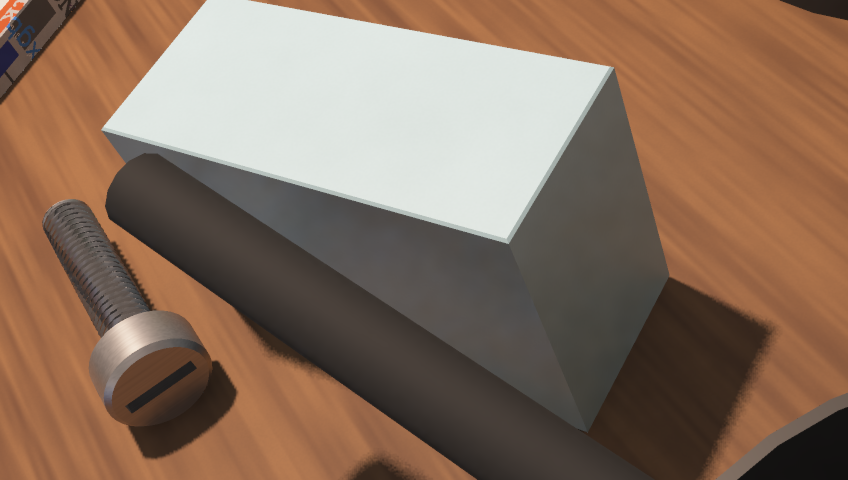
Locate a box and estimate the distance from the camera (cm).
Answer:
(425,180), 32.6 cm

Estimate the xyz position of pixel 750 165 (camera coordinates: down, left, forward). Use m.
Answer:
(-0.025, -0.110, 0.420)

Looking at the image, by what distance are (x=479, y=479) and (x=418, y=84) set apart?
4.85 inches

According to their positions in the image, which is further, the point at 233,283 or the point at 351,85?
the point at 351,85

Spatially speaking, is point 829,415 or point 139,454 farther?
point 139,454

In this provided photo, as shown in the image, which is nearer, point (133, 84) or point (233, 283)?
point (233, 283)

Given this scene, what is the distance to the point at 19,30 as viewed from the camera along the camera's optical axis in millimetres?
577

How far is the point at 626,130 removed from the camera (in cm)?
34.7

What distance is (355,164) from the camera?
33.7cm

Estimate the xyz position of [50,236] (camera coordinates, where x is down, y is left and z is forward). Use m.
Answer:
(-0.001, 0.141, 0.469)

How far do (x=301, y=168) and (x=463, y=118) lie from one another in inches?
1.84

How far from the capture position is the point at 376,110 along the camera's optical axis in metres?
0.348

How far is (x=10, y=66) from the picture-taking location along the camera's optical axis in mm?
576

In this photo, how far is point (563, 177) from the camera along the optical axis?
322 mm

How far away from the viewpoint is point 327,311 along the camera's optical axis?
0.951 ft

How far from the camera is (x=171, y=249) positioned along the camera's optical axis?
0.313m

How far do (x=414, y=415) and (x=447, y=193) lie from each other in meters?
0.067

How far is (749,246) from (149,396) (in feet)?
0.669
